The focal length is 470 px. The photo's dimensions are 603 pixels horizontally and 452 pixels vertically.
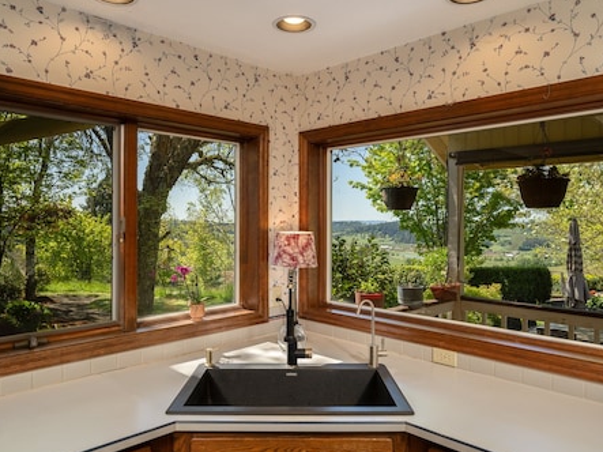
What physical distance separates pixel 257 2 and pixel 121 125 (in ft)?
2.81

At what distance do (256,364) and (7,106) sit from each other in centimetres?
149

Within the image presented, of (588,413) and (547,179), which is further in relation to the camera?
(547,179)

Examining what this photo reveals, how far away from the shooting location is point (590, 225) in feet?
6.53

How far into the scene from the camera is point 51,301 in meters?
2.01

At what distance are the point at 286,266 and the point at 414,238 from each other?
0.73m

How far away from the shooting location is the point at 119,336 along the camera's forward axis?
2.09m

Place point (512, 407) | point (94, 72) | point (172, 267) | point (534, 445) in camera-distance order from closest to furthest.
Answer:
1. point (534, 445)
2. point (512, 407)
3. point (94, 72)
4. point (172, 267)

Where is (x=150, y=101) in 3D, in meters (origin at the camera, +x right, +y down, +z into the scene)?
(-0.71, -0.59, 2.19)

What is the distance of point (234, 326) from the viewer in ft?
8.37

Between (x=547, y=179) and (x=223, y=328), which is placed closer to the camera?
(x=547, y=179)

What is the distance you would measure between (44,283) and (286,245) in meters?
1.13

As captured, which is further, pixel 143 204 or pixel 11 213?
pixel 143 204

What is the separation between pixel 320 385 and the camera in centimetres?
207

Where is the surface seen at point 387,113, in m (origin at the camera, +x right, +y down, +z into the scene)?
(0.44, -0.58, 2.38)

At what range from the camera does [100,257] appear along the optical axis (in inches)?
84.7

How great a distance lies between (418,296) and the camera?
8.40 feet

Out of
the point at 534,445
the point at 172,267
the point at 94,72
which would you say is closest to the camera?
the point at 534,445

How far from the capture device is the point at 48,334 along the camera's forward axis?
199cm

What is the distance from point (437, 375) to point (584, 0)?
1580 mm

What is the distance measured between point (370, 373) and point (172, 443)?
2.92 feet

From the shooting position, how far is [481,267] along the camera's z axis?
2384 millimetres

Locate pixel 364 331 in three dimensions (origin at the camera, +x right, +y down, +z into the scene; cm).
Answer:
(34, 56, 251)
